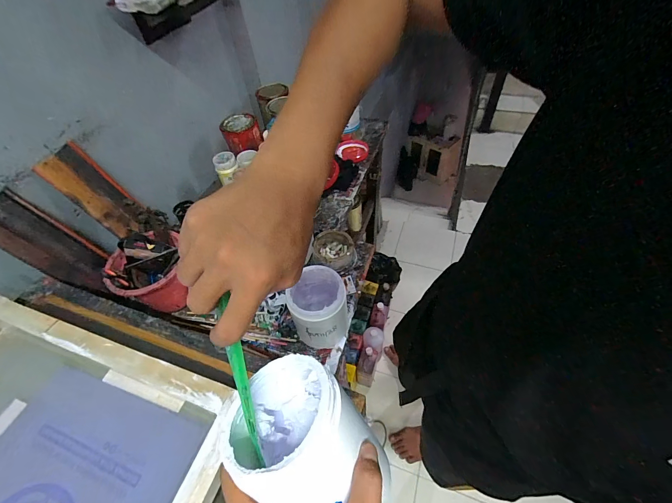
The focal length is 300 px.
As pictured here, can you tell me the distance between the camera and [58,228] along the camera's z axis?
59.8 cm

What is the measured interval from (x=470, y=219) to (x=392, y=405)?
3.653 feet

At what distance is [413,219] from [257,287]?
1798 mm

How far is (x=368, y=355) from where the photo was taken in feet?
3.727

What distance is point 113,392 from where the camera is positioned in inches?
15.87

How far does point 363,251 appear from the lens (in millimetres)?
718

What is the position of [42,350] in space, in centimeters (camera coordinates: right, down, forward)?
(-43.2, 14.6, 44.1)

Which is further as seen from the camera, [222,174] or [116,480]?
[222,174]

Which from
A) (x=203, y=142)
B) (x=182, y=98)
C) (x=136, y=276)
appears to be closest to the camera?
(x=136, y=276)

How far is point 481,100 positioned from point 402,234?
125.7 cm

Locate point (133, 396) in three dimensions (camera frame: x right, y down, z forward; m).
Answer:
(-0.270, 0.193, 0.399)

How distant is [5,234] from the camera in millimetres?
530

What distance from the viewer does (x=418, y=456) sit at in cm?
109.2

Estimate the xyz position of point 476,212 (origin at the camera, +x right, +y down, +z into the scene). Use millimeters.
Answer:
(824, -231, 1759)

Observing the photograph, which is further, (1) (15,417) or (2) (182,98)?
(2) (182,98)

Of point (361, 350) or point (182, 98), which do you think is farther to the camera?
point (361, 350)

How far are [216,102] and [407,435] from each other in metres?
1.355

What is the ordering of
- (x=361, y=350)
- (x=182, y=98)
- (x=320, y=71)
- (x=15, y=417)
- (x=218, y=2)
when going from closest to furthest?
(x=320, y=71) → (x=15, y=417) → (x=218, y=2) → (x=182, y=98) → (x=361, y=350)

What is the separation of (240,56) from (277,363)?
40.78 inches

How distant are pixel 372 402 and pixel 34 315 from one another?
44.32 inches

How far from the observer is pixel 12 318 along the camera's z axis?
0.436 metres

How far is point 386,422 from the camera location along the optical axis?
1.187 m

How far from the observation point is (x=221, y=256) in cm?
18.4
